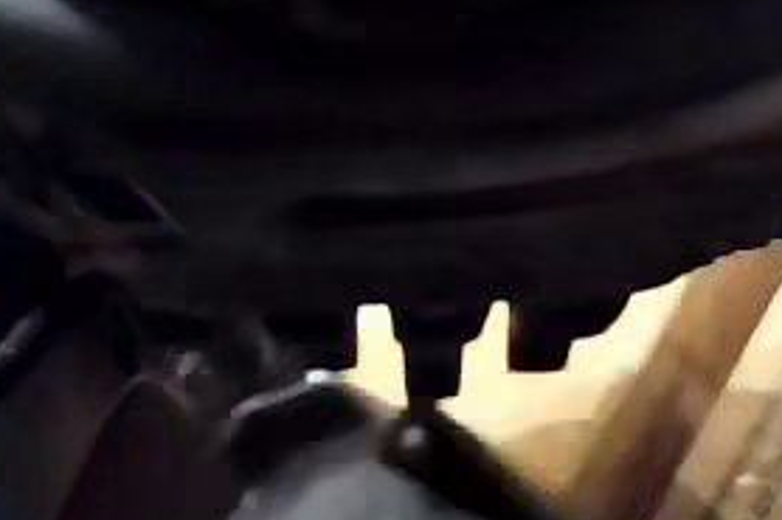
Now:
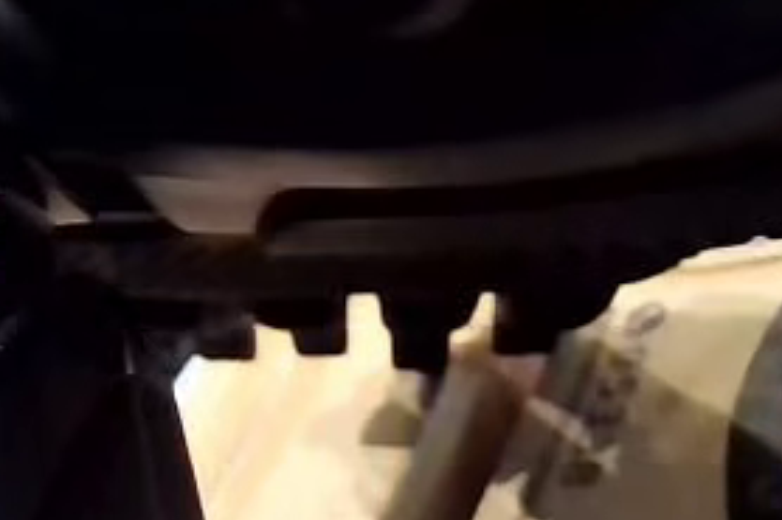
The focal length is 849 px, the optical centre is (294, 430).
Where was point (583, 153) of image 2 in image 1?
on the gripper
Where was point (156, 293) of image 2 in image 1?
on the gripper
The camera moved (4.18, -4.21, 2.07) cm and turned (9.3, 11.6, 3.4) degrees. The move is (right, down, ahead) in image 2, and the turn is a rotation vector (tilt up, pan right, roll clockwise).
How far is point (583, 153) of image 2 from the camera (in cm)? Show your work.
Match in image 1: it moves with the camera, so can't triangulate
Depth: about 5.5 cm
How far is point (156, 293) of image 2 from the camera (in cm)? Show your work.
Match in image 1: it moves with the camera, so can't triangulate
Depth: about 6.8 cm
